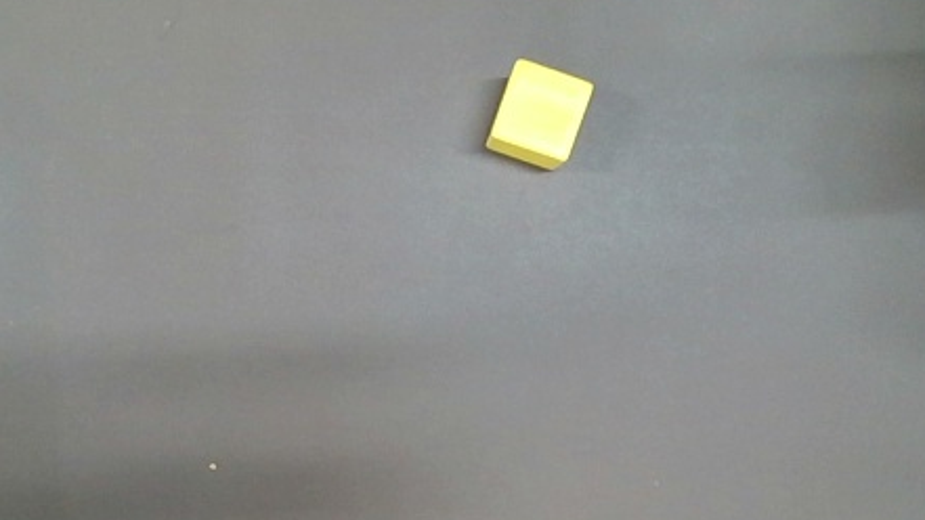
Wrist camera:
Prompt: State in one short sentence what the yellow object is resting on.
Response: The yellow block is on a grey surface.

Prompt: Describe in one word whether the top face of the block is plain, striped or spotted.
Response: Plain

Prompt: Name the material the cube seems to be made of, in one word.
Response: Wood

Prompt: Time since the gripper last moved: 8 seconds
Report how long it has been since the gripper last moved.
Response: 8 seconds

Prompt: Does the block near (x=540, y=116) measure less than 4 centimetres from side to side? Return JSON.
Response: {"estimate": false}

